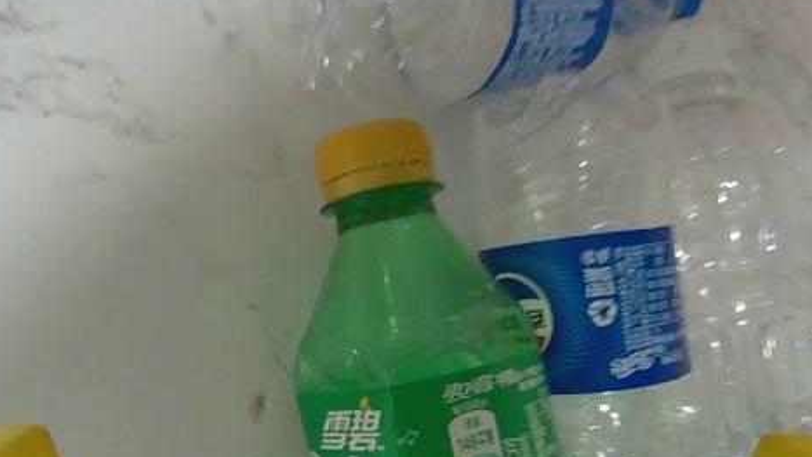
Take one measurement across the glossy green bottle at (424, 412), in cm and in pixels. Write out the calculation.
Actual size ~ 5.8 cm
Edges: (304, 439), (547, 385)
Size in pixels = sqrt((547 - 304)**2 + (439 - 385)**2) = 249 px
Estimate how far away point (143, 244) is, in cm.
17.6
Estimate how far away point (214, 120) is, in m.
0.191
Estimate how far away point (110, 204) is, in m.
0.174
